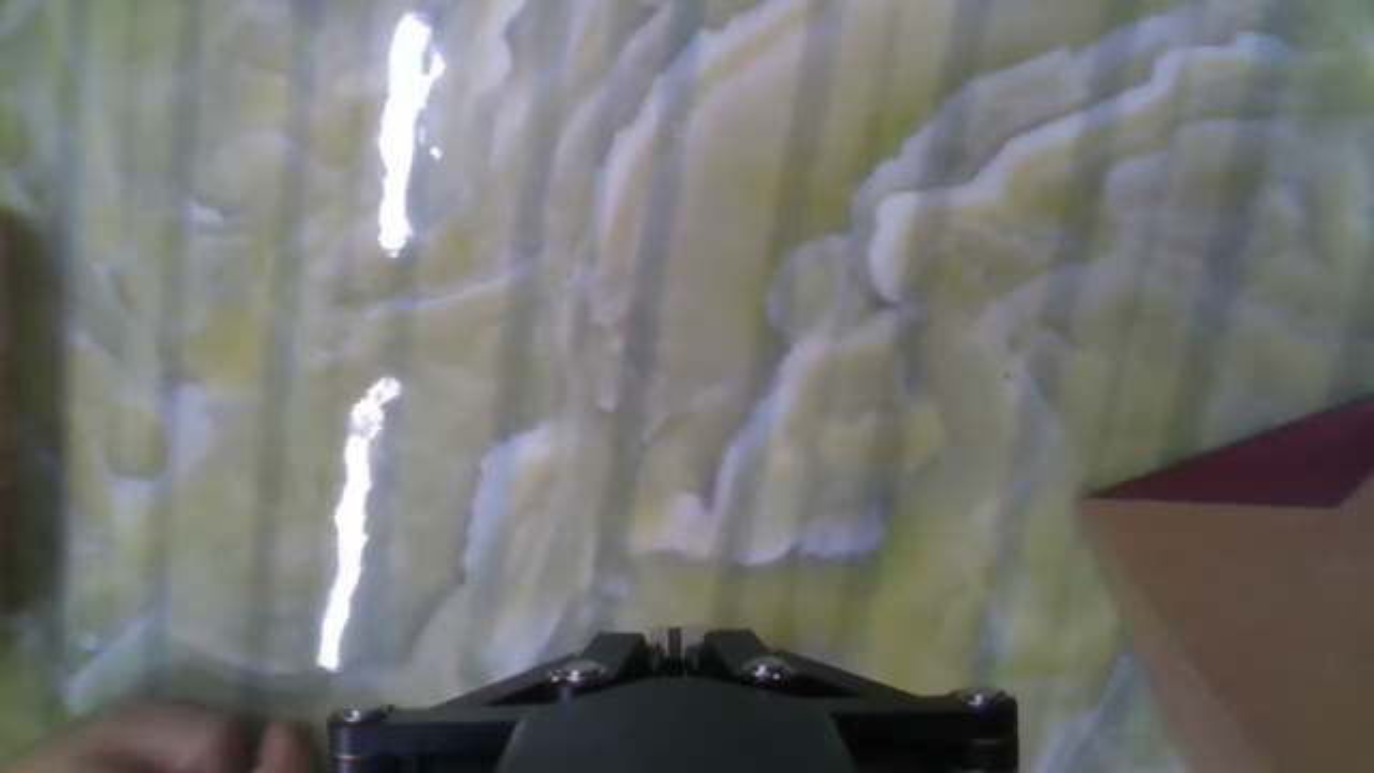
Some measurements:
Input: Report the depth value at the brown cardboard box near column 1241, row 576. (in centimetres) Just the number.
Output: 21
